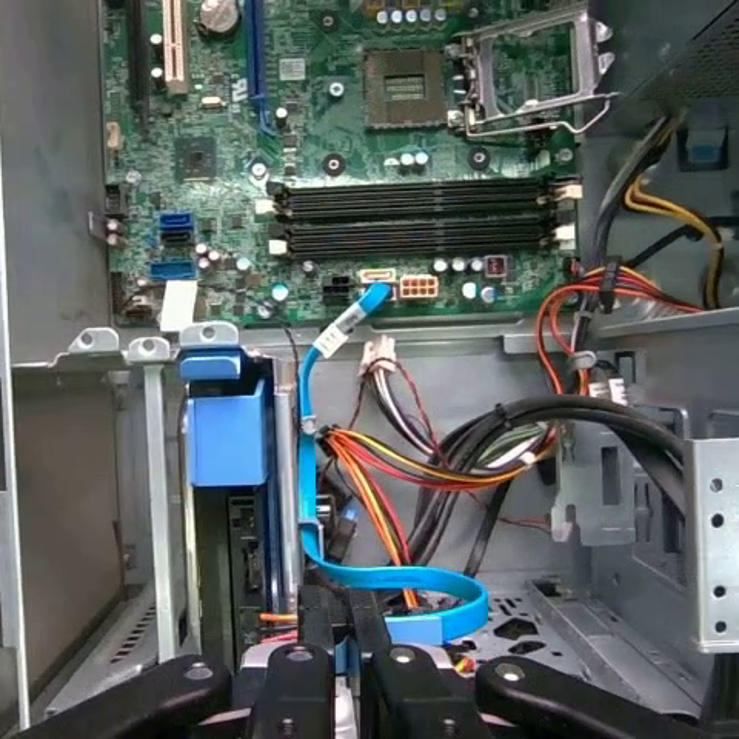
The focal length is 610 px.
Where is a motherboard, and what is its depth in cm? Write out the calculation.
Position in the image: (294, 162)
Edges: (107, 163), (576, 163)
Size in the image = 576 - 107 = 469 px
Actual size ≈ 24.4 cm
Depth = focal length × actual size / size in the image = 610 × 24.4 / 469 = 31.7 cm
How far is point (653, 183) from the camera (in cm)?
32.0
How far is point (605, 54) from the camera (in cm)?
28.5
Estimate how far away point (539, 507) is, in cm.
33.0
